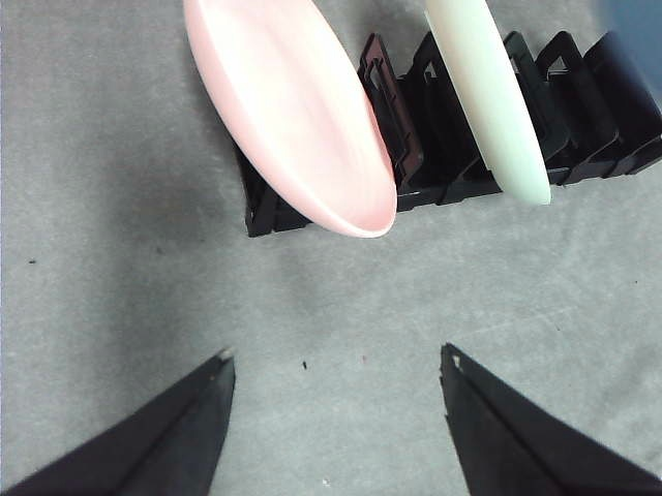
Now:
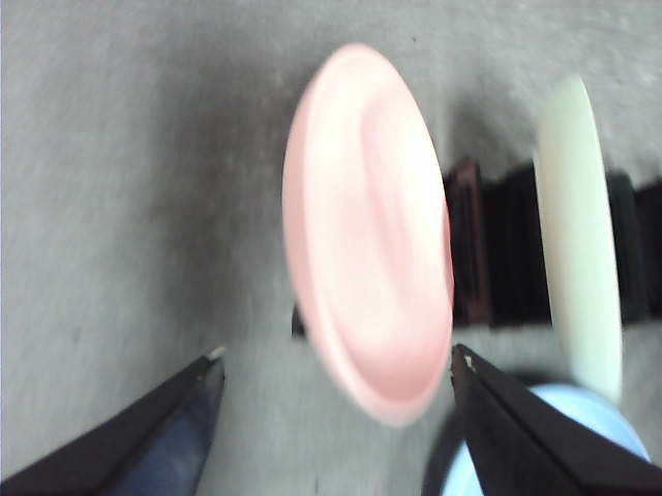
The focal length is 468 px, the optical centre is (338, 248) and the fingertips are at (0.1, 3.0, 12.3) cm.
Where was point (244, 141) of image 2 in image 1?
[164, 75]
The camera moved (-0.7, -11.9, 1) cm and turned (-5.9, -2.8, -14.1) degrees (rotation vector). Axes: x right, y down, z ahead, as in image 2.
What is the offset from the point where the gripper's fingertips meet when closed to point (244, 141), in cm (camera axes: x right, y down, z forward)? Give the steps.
In image 1: (164, 75)
Lens distortion: small
Corrected for the turn = (164, 75) rotated by (5.9, 2.8, 14.1) degrees = (236, -15)
Disparity in y = -15 - 141 = -156 px
Pixels from centre = -15 - 248 = -263 px
Depth = (focal length * move down - pixels from centre * move ahead) / disparity = (468 * (-11.9) - (-263) * 1) / (-156) = (-5569.2 - (-263)) / (-156) = -5306.2 / (-156) = 34.0 cm
Right of the camera = (x - centre x) * depth / focal length = (244 - 338) * 34.0 / 468 = -6.8 cm
Down from the camera = (y - centre y) * depth / focal length = (141 - 248) * 34.0 / 468 = -7.8 cm
From the fingertips = (right, down, depth) - fingertips = (-6.8, -7.8, 34.0) - (0.1, 3.0, 12.3) = (-6.9, -10.8, 21.7) cm
Between the fingers? no
